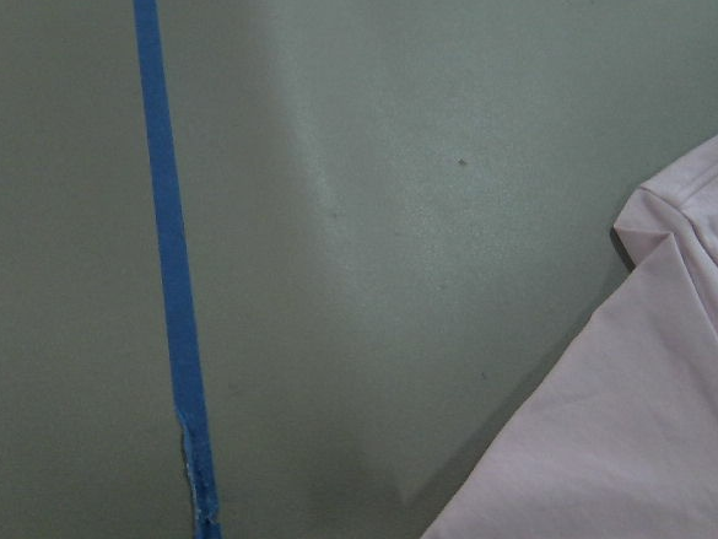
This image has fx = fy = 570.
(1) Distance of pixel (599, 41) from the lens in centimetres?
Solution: 28.1
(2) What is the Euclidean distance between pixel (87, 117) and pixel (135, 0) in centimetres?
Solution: 6.6
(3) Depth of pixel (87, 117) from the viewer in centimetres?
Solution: 23.1
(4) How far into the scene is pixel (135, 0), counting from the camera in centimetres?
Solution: 25.7
